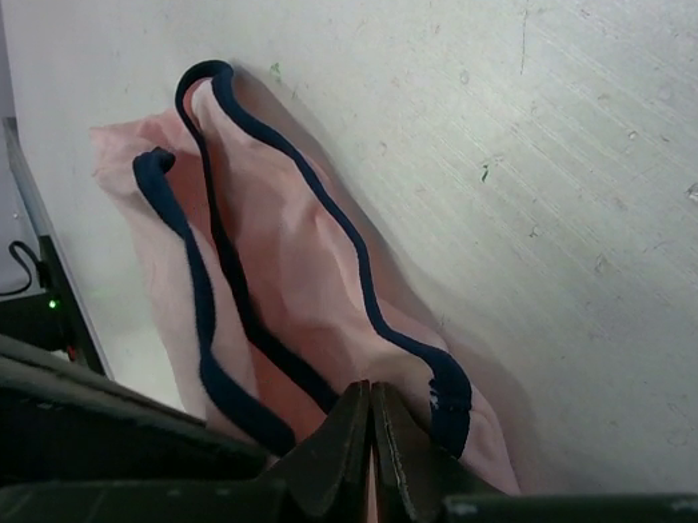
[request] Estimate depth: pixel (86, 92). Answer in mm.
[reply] 357
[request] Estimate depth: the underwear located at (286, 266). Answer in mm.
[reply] 162
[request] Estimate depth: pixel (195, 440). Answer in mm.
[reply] 121
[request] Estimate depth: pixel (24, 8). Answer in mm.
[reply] 468
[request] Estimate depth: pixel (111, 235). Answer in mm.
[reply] 380
